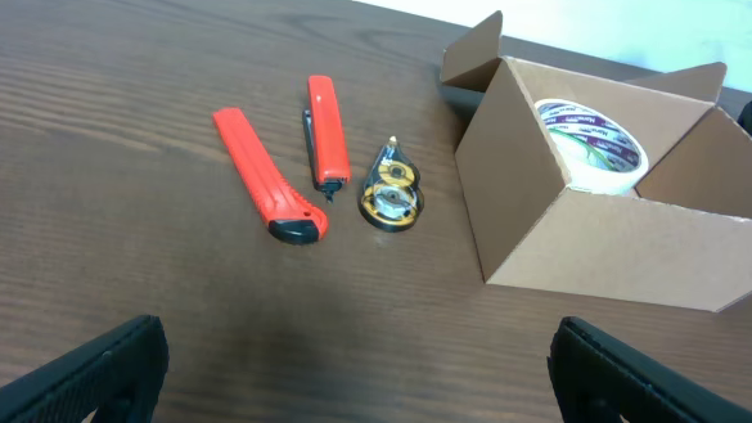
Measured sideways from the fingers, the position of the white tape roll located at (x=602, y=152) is 7 in to the right.
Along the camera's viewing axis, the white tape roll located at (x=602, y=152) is 12 in out.
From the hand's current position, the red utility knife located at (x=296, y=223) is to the left.
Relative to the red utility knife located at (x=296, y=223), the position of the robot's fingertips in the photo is lower.
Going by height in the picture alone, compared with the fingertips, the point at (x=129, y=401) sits lower.
